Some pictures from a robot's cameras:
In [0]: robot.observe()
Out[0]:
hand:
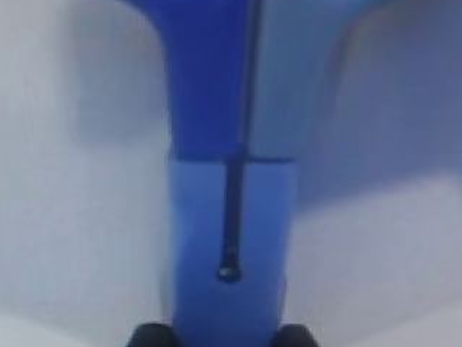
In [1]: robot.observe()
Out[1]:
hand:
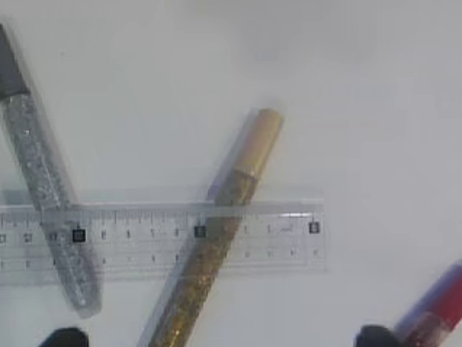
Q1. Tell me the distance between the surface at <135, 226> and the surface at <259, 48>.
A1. 4.0 inches

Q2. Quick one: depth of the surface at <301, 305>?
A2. 12.4 inches

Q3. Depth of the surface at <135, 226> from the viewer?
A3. 12.0 inches

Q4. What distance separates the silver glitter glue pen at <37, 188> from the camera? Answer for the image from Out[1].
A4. 11.7 inches

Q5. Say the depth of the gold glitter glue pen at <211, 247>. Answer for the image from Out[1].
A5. 11.9 inches

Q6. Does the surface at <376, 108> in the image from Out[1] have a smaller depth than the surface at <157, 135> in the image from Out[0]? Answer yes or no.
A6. no

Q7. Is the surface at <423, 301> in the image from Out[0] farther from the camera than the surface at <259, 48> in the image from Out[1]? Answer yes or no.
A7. no

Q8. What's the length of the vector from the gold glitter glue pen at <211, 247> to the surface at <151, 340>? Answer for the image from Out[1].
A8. 1.8 inches

